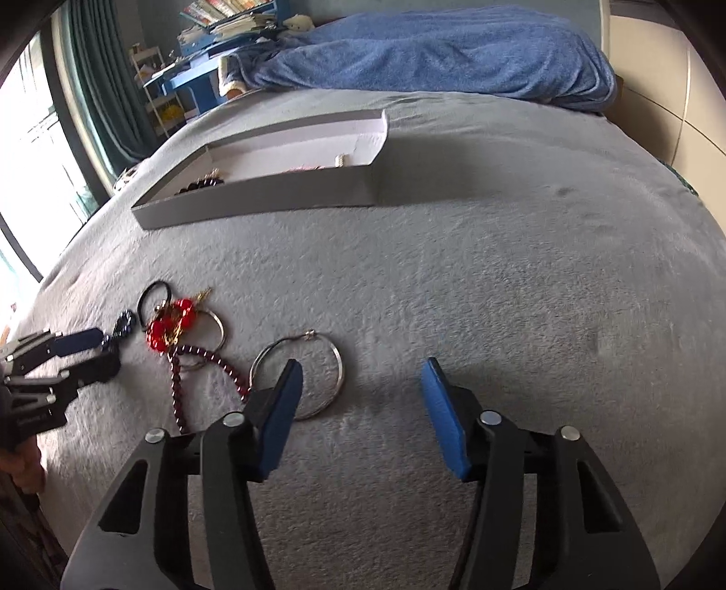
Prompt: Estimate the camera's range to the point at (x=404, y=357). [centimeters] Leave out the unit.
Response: 13.2

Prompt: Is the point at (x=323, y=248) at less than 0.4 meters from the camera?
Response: yes

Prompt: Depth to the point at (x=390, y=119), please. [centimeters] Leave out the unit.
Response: 38.9

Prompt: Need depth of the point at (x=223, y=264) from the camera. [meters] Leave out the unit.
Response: 0.197

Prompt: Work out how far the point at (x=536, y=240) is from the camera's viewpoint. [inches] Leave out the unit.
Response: 6.8

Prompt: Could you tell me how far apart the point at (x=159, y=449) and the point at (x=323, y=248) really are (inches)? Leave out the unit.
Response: 6.3

